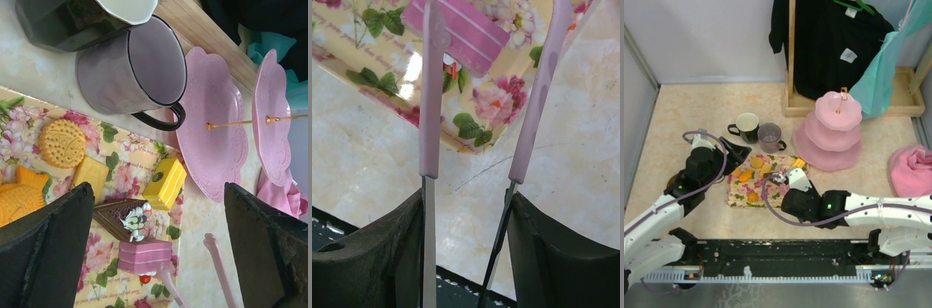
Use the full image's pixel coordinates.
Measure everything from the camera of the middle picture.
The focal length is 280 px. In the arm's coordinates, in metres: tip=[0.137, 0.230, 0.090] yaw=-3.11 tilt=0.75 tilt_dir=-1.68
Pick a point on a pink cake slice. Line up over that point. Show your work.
Pink cake slice: pixel (461, 28)
Going straight down, the gripper lands at: (457, 168)
Error right in the image ≈ 0.000 m
Error up in the image ≈ 0.097 m
Image right, in the arm's axes = (cos(yaw), sin(yaw)) = (cos(-3.11), sin(-3.11)) = (-1.000, -0.032)
Image up, in the arm's axes = (-sin(yaw), cos(yaw)) = (0.032, -1.000)
Move = error right · image right + error up · image up = 0.000 · (-1.000, -0.032) + 0.097 · (0.032, -1.000) = (0.003, -0.097) m
Goal = tip + move = (0.137, 0.230) + (0.003, -0.097) = (0.140, 0.133) m
Length of the move = √(0.003² + (-0.097)²) = 0.097 m
Lined up to begin with (within 0.02 m)? 0.097 ≥ 0.02, so no
